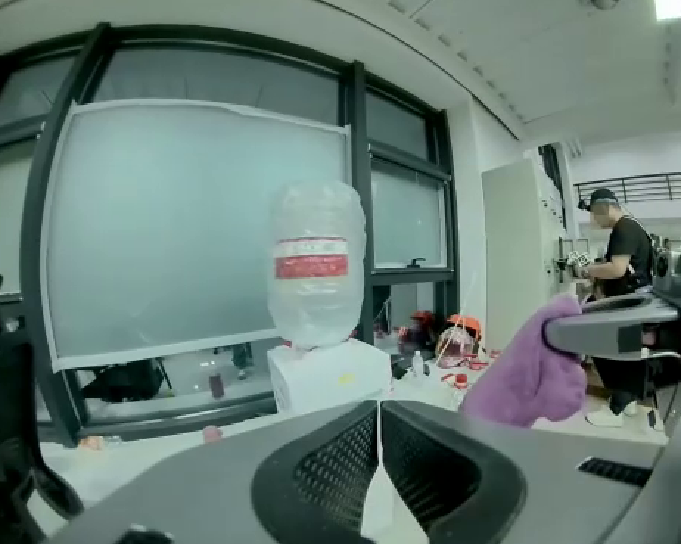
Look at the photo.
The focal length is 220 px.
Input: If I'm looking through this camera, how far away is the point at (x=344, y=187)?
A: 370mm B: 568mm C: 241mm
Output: B
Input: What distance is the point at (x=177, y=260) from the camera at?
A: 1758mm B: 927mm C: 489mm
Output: B
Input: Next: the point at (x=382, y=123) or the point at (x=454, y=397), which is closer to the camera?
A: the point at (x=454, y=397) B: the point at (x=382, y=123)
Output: A
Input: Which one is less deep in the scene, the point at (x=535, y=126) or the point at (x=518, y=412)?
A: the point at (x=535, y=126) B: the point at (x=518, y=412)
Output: B
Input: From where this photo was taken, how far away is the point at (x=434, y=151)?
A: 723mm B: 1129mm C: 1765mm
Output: C
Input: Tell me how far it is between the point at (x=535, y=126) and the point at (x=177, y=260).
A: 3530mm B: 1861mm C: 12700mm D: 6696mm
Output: A
